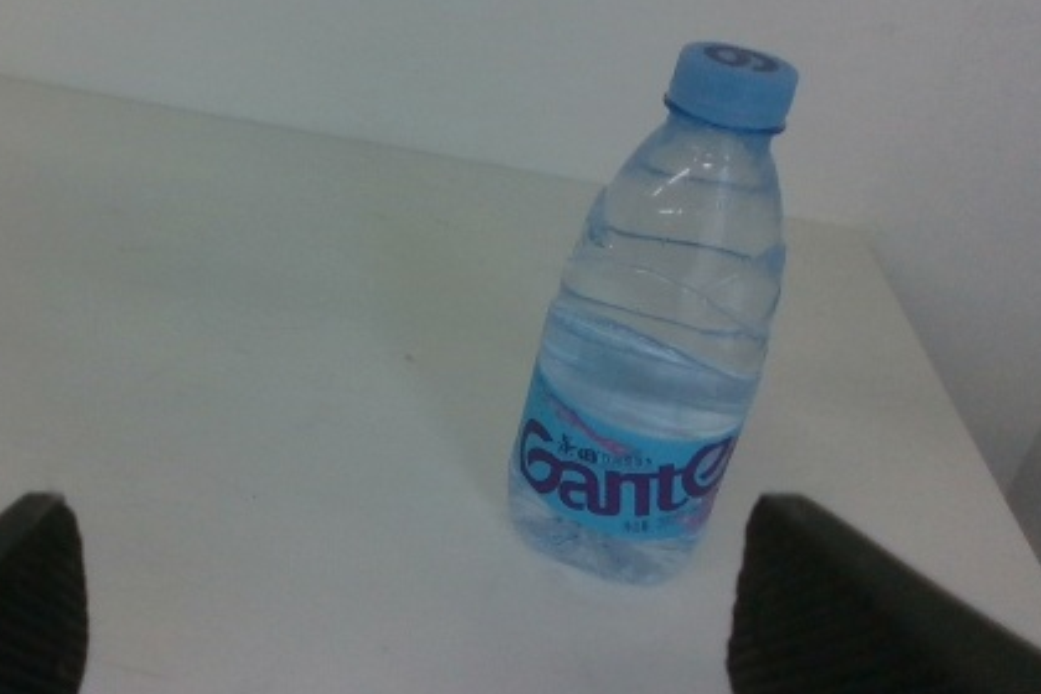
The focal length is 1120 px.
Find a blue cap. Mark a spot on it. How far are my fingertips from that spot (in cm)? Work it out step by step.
Where the fingertips would meet: pixel (421, 564), depth ≈ 11.9 cm
Blue cap: pixel (732, 90), depth ≈ 29.0 cm
Ahead = object depth - fingertip depth = 29.0 - 11.9 = 17.1 cm
Right of the fingertips ≈ 9.0 cm
Down from the fingertips ≈ -7.7 cm
Distance = √(ahead² + right² + down²) = √(17.1² + 9.0² + (-7.7)²) = 20.8 cm
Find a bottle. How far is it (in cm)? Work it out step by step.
Pixel: (665, 303)
Opposite edges: (596, 570), (729, 46)
Span in pixels = √((729 - 596)² + (570 - 46)²) = 541 px
Actual span ≈ 16.4 cm
Distance = focal length · actual span / span in pixels = 1120 · 16.4 / 541 = 34.0 cm
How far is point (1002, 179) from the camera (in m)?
0.617
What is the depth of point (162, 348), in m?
0.436
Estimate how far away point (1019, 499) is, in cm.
69.3
